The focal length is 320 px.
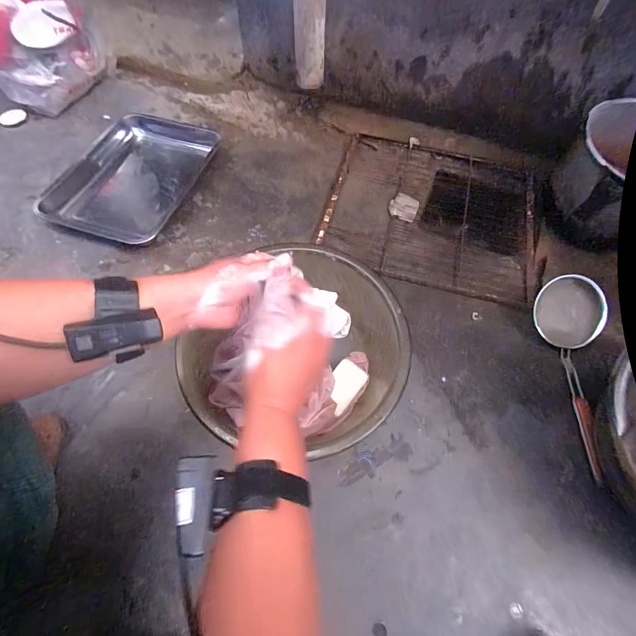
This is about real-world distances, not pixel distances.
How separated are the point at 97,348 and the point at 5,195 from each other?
76.1 cm

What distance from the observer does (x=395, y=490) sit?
1.658ft

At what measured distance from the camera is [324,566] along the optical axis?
0.46m

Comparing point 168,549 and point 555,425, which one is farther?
point 555,425

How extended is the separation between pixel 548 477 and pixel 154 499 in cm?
61.0

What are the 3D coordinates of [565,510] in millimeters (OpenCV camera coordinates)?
(374, 291, 489)

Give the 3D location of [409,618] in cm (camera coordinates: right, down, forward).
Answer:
(12.1, 39.7, 42.8)

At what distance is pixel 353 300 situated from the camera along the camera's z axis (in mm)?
605

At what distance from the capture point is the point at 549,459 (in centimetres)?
52.5

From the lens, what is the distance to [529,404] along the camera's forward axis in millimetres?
566

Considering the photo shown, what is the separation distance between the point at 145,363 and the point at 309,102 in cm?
84.9

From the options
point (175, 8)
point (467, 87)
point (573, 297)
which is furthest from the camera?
point (175, 8)

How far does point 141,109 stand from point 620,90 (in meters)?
1.15

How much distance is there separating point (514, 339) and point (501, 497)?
279 millimetres

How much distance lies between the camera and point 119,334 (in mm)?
274

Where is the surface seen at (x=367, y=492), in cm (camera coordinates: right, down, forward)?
(7.7, 27.4, 50.9)

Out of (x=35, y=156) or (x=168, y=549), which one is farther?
(x=35, y=156)

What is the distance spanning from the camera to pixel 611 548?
0.46 m

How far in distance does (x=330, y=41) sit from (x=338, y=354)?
32.60 inches

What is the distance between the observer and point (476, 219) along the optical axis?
76.0 cm

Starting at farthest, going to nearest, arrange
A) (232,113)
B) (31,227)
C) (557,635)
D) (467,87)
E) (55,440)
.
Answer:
1. (232,113)
2. (467,87)
3. (31,227)
4. (55,440)
5. (557,635)

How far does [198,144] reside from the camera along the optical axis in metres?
0.84

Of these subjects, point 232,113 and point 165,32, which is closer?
point 232,113
